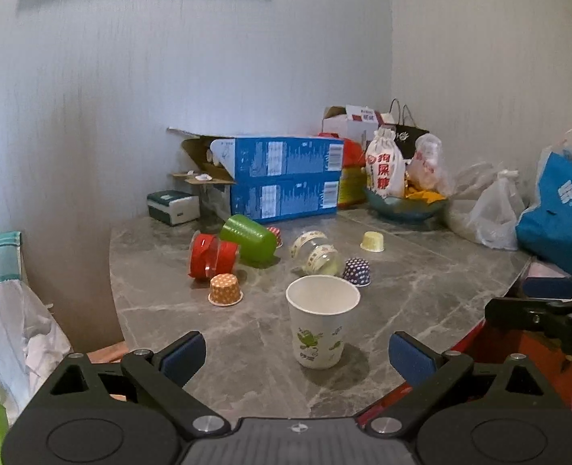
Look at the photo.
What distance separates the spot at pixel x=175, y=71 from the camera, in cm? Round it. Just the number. 70
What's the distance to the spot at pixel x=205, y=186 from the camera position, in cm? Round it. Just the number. 78
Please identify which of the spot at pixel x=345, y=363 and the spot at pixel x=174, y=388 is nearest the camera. spot at pixel x=174, y=388
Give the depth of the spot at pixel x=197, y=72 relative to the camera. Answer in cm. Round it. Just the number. 73
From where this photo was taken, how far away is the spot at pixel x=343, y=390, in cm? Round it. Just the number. 25
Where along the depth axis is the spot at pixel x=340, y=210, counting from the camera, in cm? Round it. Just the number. 83
